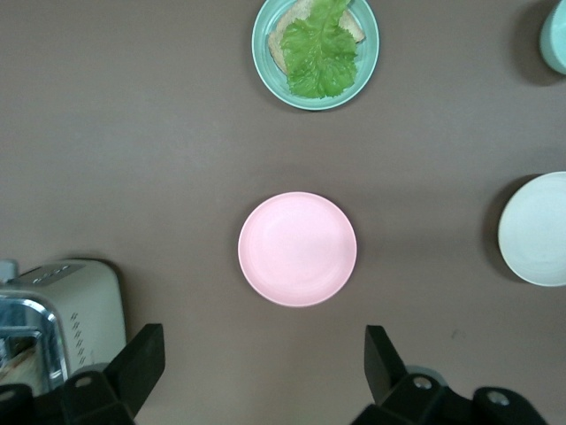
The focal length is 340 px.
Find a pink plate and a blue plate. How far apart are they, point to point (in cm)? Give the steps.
Pink plate: at (297, 250), depth ≈ 60.7 cm
Blue plate: at (268, 70), depth ≈ 55.3 cm
Offset across the image ≈ 30.0 cm
Depth offset = 60.7 - 55.3 = 5.4 cm
Straight-line distance = √(offset across the image² + depth offset²) = √(30.0² + 5.4²) = 30.5 cm
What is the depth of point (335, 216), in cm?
59.2
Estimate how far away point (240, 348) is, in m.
0.64
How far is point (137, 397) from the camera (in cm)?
12.6
